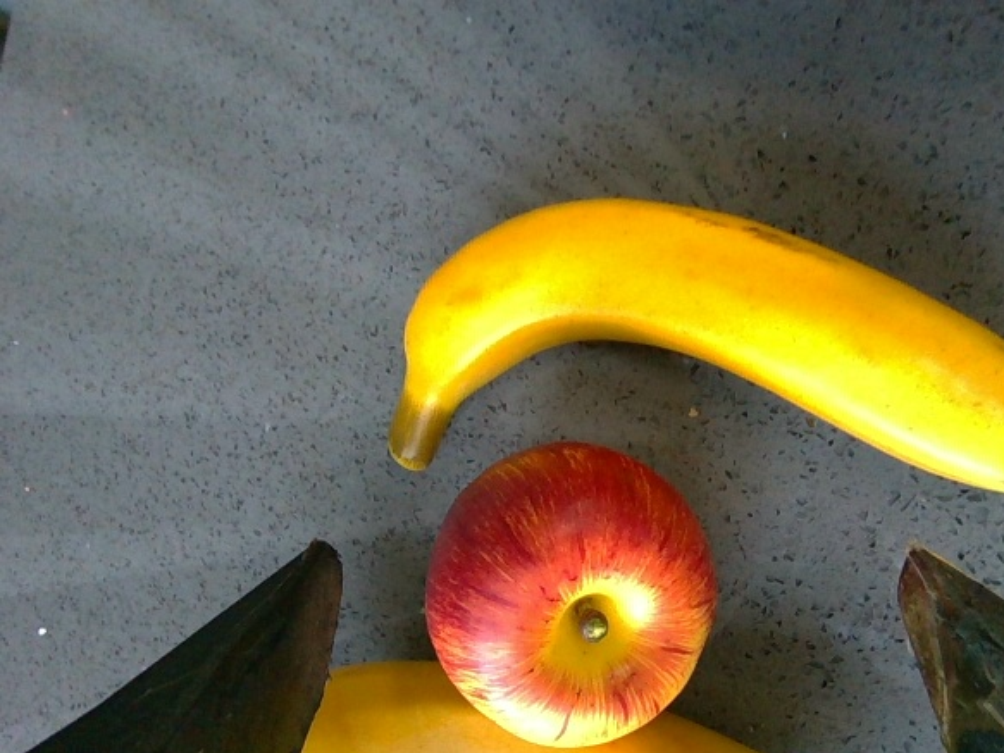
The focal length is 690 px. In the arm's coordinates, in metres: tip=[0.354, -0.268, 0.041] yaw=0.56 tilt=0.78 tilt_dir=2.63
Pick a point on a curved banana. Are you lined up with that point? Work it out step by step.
Curved banana: at (396, 731)
Where the gripper would land if it went straight down: (703, 553)
Offset right in the image ≈ -0.093 m
Offset up in the image ≈ -0.055 m
Image right, in the arm's axes = (cos(yaw), sin(yaw)) = (cos(0.56), sin(0.56)) = (0.847, 0.531)
Image up, in the arm's axes = (-sin(yaw), cos(yaw)) = (-0.531, 0.847)
Move = offset right × image right + offset up × image up = -0.093 × (0.847, 0.531) + (-0.055) × (-0.531, 0.847) = (-0.050, -0.096) m
New position = tip + move = (0.354, -0.268) + (-0.050, -0.096) = (0.304, -0.364) m
Distance to move = √((-0.050)² + (-0.096)²) = 0.108 m
Lined up (within 0.02 m)? 0.108 ≥ 0.02, so no
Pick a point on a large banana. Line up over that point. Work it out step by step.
Large banana: at (729, 292)
Where the gripper would land if it went straight down: (703, 553)
Offset right in the image ≈ 0.007 m
Offset up in the image ≈ 0.063 m
Image right, in the arm's axes = (cos(yaw), sin(yaw)) = (cos(0.56), sin(0.56)) = (0.847, 0.531)
Image up, in the arm's axes = (-sin(yaw), cos(yaw)) = (-0.531, 0.847)
Move = offset right × image right + offset up × image up = 0.007 × (0.847, 0.531) + 0.063 × (-0.531, 0.847) = (-0.028, 0.057) m
New position = tip + move = (0.354, -0.268) + (-0.028, 0.057) = (0.326, -0.211) m
Distance to move = √((-0.028)² + 0.057²) = 0.064 m
Lined up before moving (within 0.02 m)? 0.064 ≥ 0.02, so no
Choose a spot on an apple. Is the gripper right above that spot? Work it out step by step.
Apple: at (572, 590)
Where the gripper would land if it went straight down: (703, 553)
Offset right in the image ≈ -0.026 m
Offset up in the image ≈ -0.009 m
Image right, in the arm's axes = (cos(yaw), sin(yaw)) = (cos(0.56), sin(0.56)) = (0.847, 0.531)
Image up, in the arm's axes = (-sin(yaw), cos(yaw)) = (-0.531, 0.847)
Move = offset right × image right + offset up × image up = -0.026 × (0.847, 0.531) + (-0.009) × (-0.531, 0.847) = (-0.017, -0.021) m
New position = tip + move = (0.354, -0.268) + (-0.017, -0.021) = (0.337, -0.289) m
Distance to move = √((-0.017)² + (-0.021)²) = 0.027 m
Lined up (within 0.02 m)? 0.027 ≥ 0.02, so no
